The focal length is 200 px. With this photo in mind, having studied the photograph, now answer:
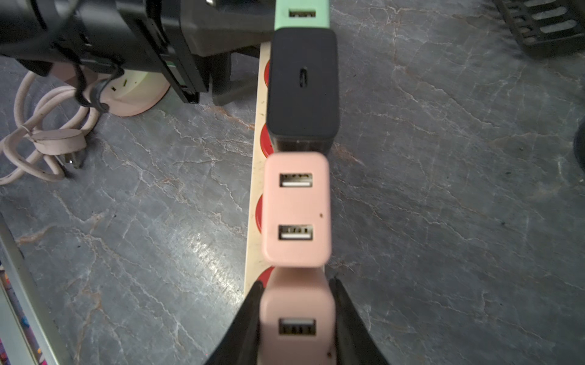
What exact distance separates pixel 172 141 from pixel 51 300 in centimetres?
18.3

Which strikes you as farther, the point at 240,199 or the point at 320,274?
the point at 240,199

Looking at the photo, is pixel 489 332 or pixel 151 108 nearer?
pixel 489 332

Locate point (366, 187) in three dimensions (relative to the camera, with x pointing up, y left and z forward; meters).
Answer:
(-0.008, -0.066, 0.184)

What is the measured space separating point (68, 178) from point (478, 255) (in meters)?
0.405

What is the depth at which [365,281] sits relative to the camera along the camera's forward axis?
0.168 meters

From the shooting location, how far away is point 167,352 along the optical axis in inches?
6.90

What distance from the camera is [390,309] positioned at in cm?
16.1

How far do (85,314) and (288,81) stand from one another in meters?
0.271

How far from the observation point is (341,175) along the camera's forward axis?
7.44 inches

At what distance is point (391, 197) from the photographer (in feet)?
0.590

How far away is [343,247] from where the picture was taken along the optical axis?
0.175m

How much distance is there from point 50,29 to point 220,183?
0.137 meters

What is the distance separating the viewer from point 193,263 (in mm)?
189

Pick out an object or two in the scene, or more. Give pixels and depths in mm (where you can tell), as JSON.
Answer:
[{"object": "black plug", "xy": [302, 82], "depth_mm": 79}, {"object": "green plug", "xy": [300, 14], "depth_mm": 94}, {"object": "pink plug", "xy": [297, 325], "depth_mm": 68}, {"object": "beige power strip", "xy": [252, 252]}]

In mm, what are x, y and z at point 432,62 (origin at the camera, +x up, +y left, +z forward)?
(108, -138, 203)

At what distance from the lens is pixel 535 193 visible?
0.552 feet

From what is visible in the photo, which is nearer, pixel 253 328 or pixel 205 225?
pixel 253 328
